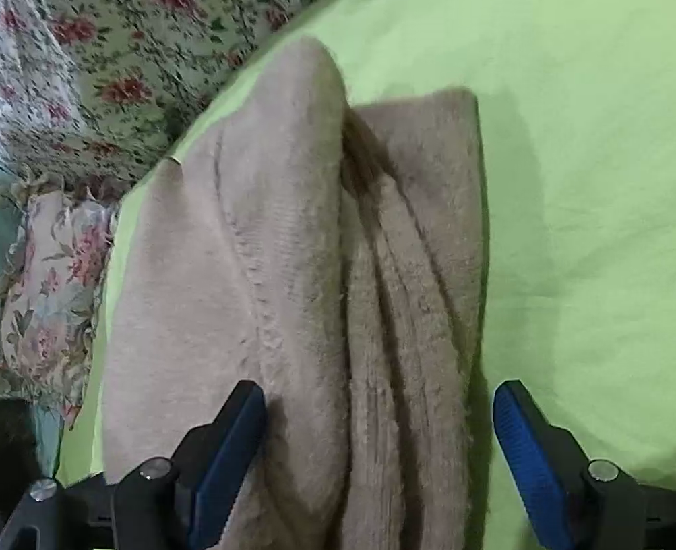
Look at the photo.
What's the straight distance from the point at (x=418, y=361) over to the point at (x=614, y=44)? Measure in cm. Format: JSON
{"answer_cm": 12.5}
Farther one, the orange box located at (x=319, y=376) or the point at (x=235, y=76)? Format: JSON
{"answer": null}
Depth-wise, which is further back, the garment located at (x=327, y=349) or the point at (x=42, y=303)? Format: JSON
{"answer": "point at (x=42, y=303)"}
